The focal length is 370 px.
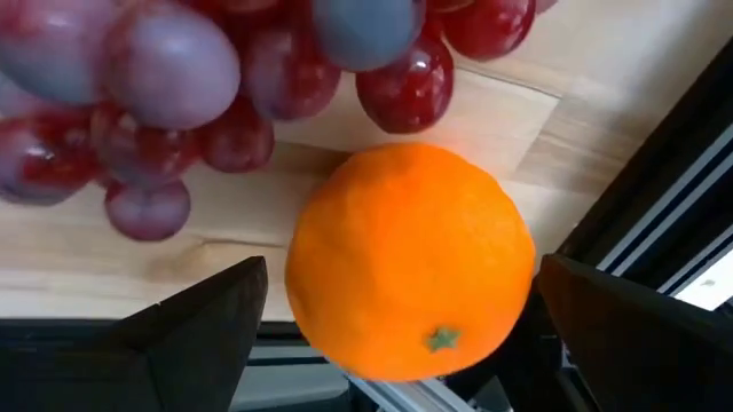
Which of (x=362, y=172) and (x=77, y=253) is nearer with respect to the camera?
(x=362, y=172)

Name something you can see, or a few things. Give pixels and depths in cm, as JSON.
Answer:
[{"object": "orange", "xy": [409, 258], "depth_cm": 9.4}]

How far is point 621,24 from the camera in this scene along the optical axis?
0.118 m

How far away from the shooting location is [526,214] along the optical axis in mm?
168

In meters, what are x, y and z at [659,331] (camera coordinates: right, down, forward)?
(0.052, 0.023, 0.067)

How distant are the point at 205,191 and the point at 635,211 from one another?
6.92 inches

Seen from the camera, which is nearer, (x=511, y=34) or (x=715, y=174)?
(x=511, y=34)

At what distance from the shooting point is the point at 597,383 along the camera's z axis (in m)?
0.083

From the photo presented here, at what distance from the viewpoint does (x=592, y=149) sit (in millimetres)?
151

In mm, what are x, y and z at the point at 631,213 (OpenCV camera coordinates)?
(114, 4, 163)

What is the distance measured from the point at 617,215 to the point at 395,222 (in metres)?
0.129

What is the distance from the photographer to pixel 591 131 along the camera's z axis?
0.477ft

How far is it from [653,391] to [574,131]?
0.102 meters

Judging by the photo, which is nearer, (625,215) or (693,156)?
(693,156)

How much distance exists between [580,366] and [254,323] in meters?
0.082

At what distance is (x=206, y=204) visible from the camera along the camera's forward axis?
12.8cm

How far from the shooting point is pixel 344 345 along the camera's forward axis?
0.324ft

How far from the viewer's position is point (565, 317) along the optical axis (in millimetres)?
94
